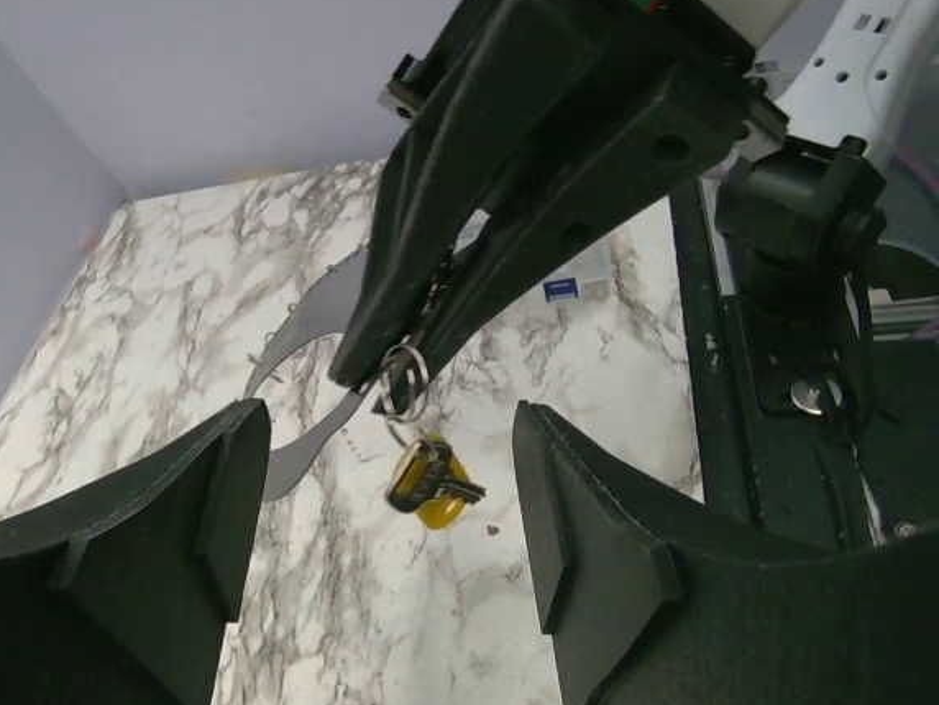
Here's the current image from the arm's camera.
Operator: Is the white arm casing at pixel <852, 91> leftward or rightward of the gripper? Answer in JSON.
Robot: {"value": "right"}
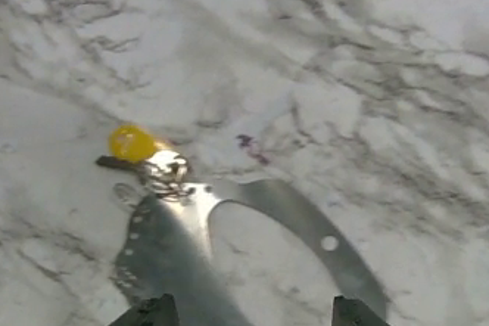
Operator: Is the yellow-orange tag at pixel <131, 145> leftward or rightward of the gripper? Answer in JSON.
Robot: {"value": "left"}
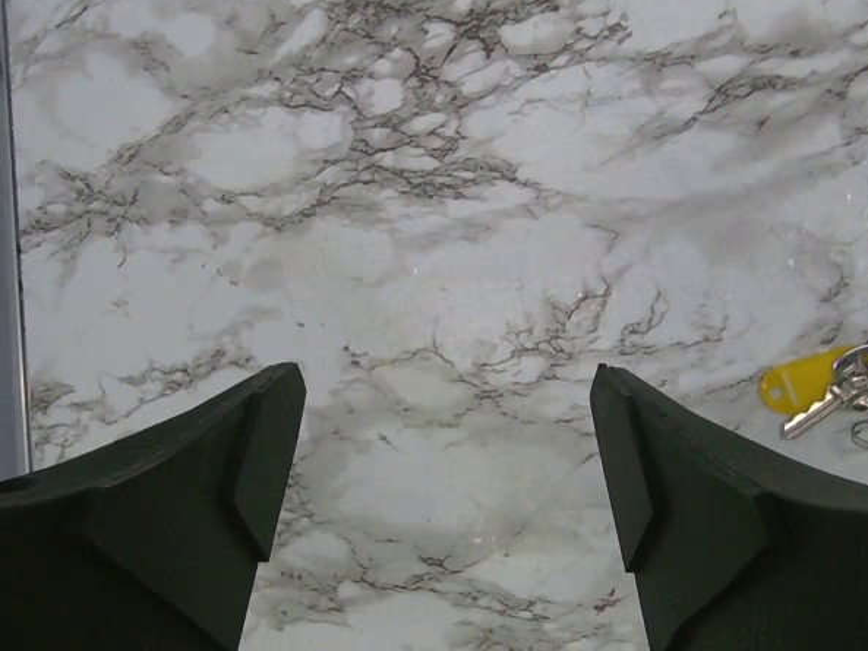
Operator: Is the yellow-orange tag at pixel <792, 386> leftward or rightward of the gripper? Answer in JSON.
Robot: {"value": "right"}
